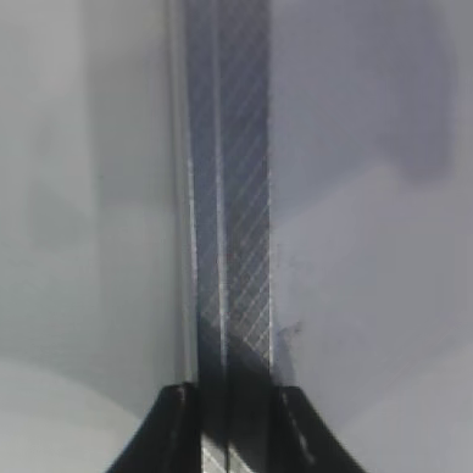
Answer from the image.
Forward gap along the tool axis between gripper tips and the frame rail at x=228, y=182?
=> About 2.3cm
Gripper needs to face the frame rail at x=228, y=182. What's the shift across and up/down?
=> Left 0.1cm, then up 4.5cm
